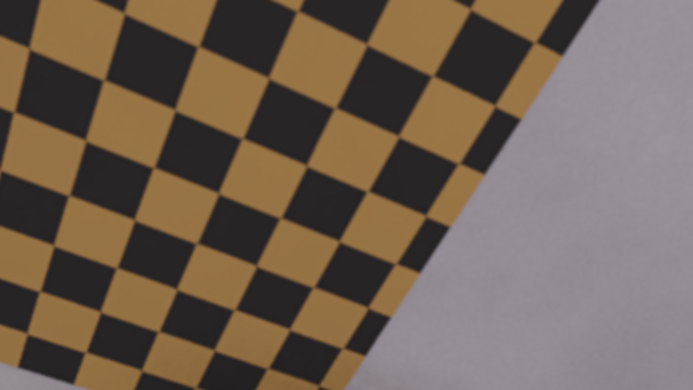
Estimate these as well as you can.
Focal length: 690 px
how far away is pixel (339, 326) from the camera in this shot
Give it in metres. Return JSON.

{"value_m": 0.140}

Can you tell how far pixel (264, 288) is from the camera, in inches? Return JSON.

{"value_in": 5.3}

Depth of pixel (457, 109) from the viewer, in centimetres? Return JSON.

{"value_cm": 11.7}

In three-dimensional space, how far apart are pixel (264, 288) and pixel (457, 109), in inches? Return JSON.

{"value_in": 2.0}

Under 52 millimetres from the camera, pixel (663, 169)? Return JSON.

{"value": false}

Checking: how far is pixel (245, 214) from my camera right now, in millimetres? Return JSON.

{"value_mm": 127}

